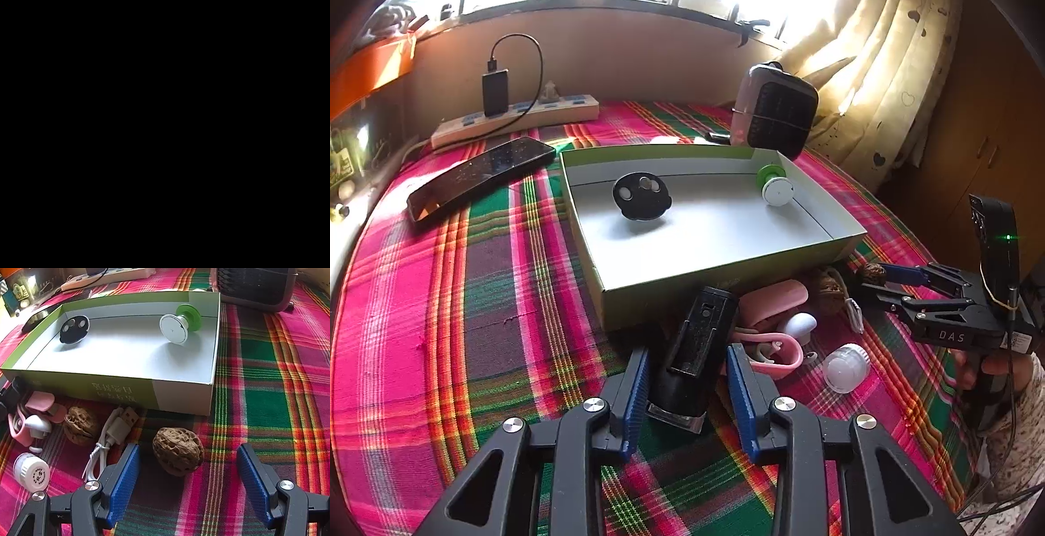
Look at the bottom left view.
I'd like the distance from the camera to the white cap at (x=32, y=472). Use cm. 10.9
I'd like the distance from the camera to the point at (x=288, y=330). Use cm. 20.0
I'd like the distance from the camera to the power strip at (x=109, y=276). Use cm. 38.1
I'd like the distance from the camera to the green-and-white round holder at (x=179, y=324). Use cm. 17.4
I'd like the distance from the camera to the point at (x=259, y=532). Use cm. 8.8
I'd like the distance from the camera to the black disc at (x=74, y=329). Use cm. 22.3
